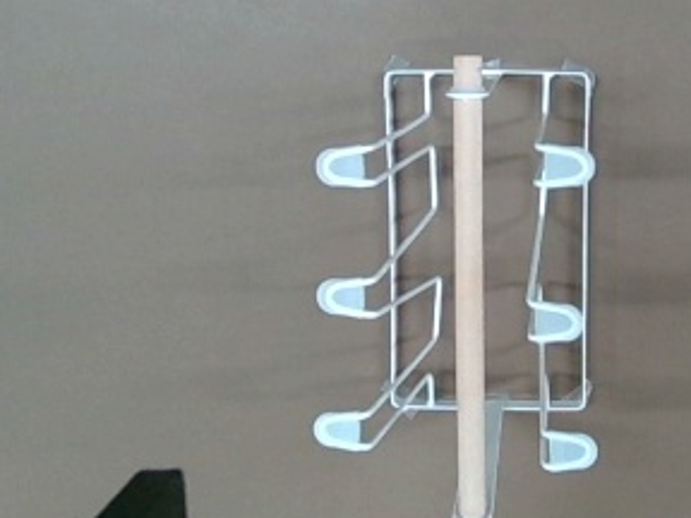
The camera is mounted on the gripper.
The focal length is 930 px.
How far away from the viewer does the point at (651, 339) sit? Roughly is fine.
610 millimetres
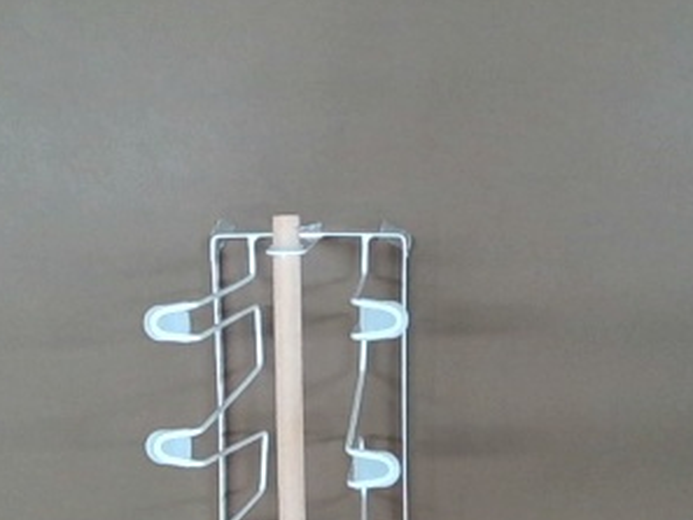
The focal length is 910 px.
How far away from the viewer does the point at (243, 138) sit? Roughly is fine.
620 millimetres
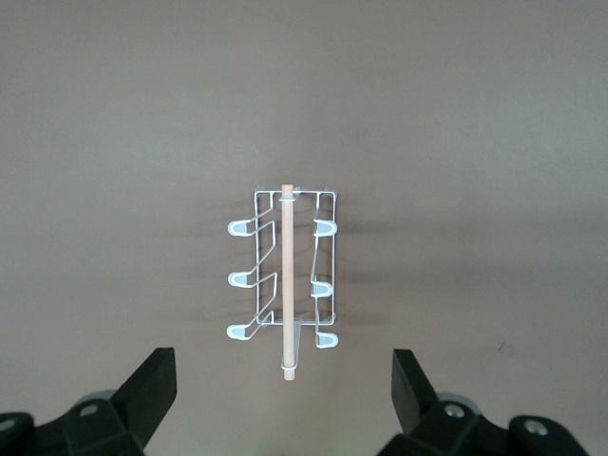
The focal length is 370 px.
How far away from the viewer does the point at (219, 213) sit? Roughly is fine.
622 millimetres
